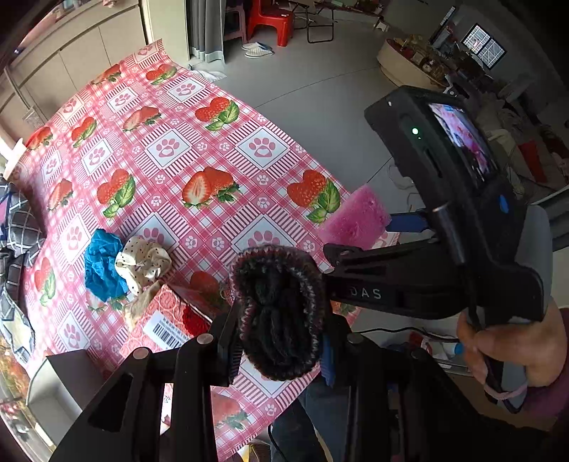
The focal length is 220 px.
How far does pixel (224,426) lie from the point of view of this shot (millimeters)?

236 mm.

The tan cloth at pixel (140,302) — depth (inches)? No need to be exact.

8 in.

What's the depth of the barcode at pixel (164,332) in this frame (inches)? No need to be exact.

5 in.

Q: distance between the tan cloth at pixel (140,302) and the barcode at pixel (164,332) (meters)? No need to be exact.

0.11 m.

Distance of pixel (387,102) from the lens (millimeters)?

69 mm.

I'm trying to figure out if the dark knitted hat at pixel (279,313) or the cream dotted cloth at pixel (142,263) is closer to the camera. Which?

The dark knitted hat.

